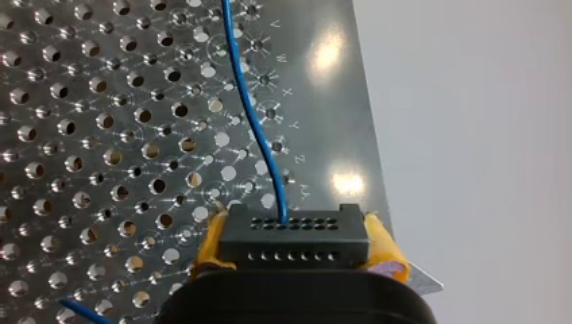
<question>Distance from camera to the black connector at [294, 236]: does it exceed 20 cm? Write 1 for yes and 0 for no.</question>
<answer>0</answer>
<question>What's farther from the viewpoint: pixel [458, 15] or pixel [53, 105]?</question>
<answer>pixel [458, 15]</answer>
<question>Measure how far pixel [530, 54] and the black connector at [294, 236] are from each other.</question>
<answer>About 26.2 cm apart.</answer>
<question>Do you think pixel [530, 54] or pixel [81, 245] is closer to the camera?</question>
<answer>That would be pixel [81, 245].</answer>
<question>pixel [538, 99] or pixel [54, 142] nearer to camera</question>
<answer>I'd say pixel [54, 142].</answer>
